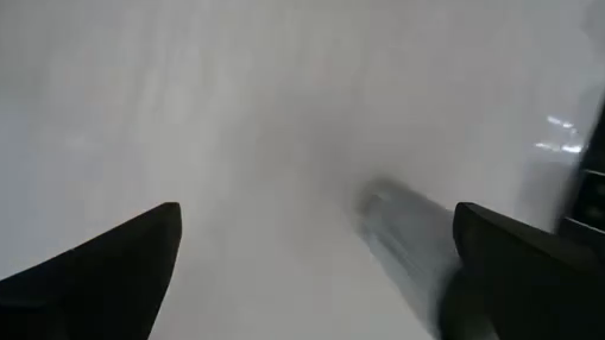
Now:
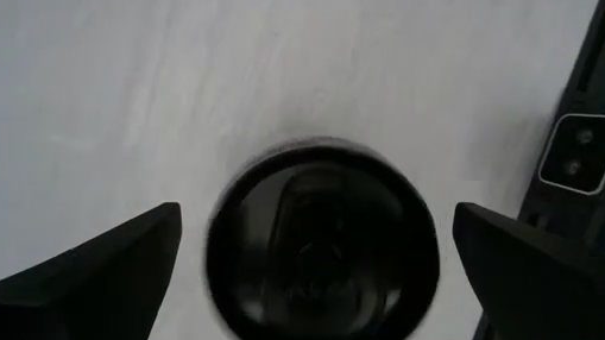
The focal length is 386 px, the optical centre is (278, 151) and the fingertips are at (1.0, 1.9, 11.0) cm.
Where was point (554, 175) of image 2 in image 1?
[579, 216]
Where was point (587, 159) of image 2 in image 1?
out of view
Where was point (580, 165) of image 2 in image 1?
[598, 210]
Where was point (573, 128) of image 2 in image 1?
[594, 182]
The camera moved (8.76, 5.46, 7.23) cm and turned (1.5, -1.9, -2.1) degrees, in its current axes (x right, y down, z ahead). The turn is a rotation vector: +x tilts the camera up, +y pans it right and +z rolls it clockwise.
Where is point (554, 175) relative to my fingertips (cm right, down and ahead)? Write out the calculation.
In image 1: (579, 216)
Lens distortion: small
Without the rotation = (579, 216) rotated by (-1.5, 1.9, 2.1) degrees = (599, 240)
Parallax in y = 240 - 175 = 65 px
Pixels from centre = 240 - 151 = 89 px
Depth = (focal length · move down - pixels from centre · move ahead) / parallax = (386 · 5.46 - 89 · 7.23) / 65 = (2107.56 - 643.47) / 65 = 1464.09 / 65 = 22.5 cm
Right of the camera ≈ 16.3 cm
Down from the camera ≈ 1.4 cm
From the fingertips = (right, down, depth) - fingertips = (16.3, 1.4, 22.5) - (1.0, 1.9, 11.0) = (15.3, -0.5, 11.5) cm
Between the fingers? no
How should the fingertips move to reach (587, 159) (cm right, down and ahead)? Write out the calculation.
In image 1: out of view, so can't triangulate
Depth ≈ 20.6 cm
Right of the camera ≈ 16.8 cm
Down from the camera ≈ 0.5 cm
From the fingertips = (right, down, depth) - fingertips = (16.8, 0.5, 20.6) - (1.0, 1.9, 11.0) = (15.8, -1.4, 9.6) cm
Between the fingers? no
